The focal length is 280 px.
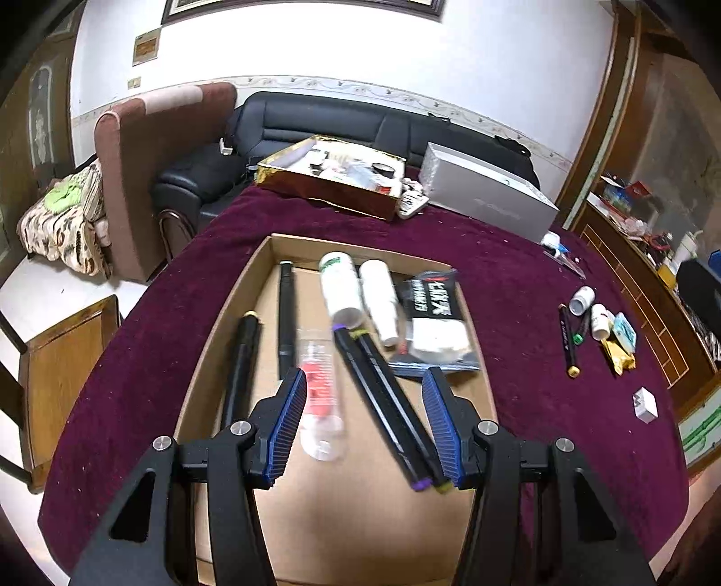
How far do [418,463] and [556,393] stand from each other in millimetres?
200

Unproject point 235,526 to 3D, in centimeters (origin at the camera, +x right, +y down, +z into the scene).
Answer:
(-2.7, 4.8, 4.1)

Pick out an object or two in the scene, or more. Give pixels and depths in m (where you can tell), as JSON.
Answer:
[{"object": "black packet", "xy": [433, 307], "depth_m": 0.226}, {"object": "cluttered sideboard", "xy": [640, 235]}, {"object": "clear red-labelled tube", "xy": [318, 392]}, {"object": "small white block", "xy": [645, 405]}, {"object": "black marker", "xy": [286, 316], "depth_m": 0.226}, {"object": "grey box", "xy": [491, 199], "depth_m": 0.464}]

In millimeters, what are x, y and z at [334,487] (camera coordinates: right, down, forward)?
(-18, 117, 150)

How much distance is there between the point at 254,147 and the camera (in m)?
1.202

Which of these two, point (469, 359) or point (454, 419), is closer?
point (454, 419)

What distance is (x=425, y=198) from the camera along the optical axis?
463 mm

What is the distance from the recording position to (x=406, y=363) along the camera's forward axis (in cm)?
21.3

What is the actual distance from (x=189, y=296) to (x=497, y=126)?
1.832m

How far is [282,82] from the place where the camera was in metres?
1.205

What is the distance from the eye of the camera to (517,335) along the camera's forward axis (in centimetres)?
29.5

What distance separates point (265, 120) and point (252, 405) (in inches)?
59.63

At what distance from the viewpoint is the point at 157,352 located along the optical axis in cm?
17.9

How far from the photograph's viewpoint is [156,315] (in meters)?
0.202

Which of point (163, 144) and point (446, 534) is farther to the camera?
point (163, 144)

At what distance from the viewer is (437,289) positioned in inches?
9.48

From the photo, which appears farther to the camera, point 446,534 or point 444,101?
point 444,101

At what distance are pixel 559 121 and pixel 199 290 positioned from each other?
2098 millimetres
